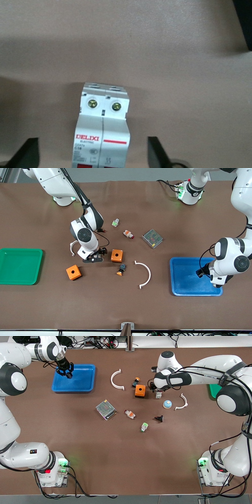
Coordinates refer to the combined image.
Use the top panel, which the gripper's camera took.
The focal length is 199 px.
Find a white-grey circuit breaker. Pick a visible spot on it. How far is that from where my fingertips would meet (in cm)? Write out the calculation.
Where the fingertips would meet: at (93, 142), depth ≈ 16.4 cm
White-grey circuit breaker: at (102, 131), depth ≈ 12.9 cm
Ahead = object depth - fingertip depth = 12.9 - 16.4 = -3.5 cm
Right of the fingertips ≈ 0.9 cm
Down from the fingertips ≈ -2.0 cm
Distance = sqrt(ahead^2 + right^2 + down^2) = sqrt((-3.5)^2 + 0.9^2 + (-2.0)^2) = 4.1 cm
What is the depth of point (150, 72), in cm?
18.6
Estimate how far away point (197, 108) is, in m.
0.193
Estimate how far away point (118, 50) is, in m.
0.181
